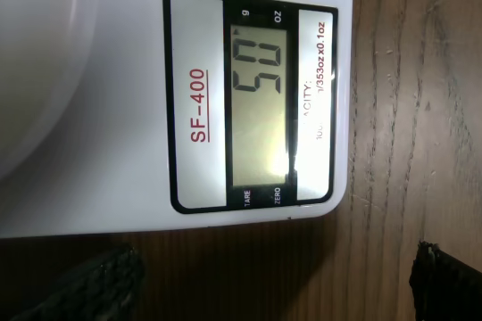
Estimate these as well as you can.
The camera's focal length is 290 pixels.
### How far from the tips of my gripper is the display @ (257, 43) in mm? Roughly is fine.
72 mm

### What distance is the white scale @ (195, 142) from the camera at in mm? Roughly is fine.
91 mm

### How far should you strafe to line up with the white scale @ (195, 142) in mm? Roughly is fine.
26 mm left

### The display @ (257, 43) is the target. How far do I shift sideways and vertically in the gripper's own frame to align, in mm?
6 mm left, 65 mm up

